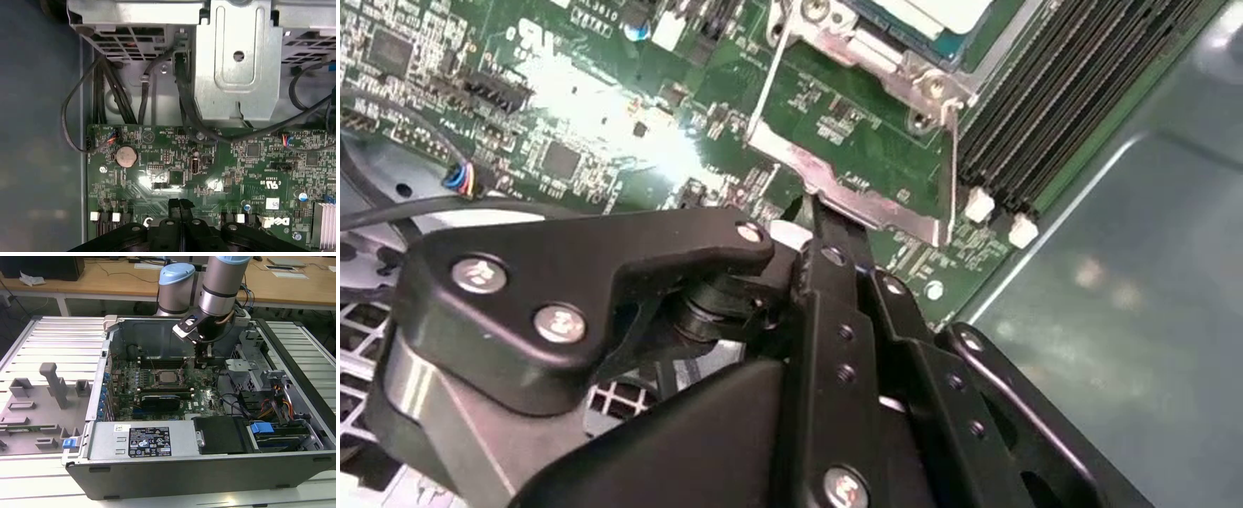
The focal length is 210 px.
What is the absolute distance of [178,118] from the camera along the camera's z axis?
215 millimetres

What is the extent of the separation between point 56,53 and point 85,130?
7.6 centimetres

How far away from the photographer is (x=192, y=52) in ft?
0.413

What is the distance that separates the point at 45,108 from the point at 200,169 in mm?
142

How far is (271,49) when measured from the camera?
0.115 metres

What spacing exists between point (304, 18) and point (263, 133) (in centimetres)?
10.2

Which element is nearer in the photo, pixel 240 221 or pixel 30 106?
pixel 30 106

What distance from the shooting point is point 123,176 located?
206 mm

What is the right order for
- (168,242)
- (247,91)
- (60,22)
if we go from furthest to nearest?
(60,22) → (247,91) → (168,242)

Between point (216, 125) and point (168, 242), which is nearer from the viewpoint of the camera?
point (168, 242)

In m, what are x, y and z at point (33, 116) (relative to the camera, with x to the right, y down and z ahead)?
(-0.083, -0.007, 0.128)

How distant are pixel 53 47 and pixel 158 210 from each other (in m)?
0.169

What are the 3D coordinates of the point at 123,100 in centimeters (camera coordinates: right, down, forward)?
(-4.4, -2.8, 21.0)

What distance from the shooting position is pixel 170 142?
203 millimetres

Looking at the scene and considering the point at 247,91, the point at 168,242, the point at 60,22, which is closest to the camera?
the point at 168,242

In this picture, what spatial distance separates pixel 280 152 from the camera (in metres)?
0.202

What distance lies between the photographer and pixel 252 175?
20.4 cm

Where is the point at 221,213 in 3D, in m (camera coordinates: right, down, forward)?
(0.054, 0.085, 0.207)

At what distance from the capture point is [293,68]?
21.1 centimetres

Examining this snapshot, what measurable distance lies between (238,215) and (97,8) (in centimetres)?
19.6

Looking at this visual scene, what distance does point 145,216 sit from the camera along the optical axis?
0.684 feet

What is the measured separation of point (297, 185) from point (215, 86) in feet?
0.512

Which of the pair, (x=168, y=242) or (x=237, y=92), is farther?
(x=237, y=92)
